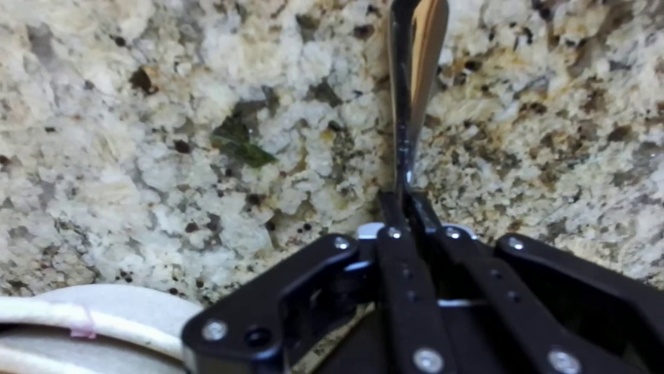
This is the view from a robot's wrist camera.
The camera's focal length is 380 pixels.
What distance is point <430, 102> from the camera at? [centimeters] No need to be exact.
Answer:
15 centimeters or so.
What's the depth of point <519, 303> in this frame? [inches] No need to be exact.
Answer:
Point <519, 303> sits about 3 inches away.
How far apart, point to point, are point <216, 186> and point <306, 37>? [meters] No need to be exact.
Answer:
Somewhere around 0.07 meters.
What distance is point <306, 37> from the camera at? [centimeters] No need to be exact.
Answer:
The depth is 14 centimeters.
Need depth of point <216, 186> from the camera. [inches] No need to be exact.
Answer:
Roughly 7 inches from the viewpoint.
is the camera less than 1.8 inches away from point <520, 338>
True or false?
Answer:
false
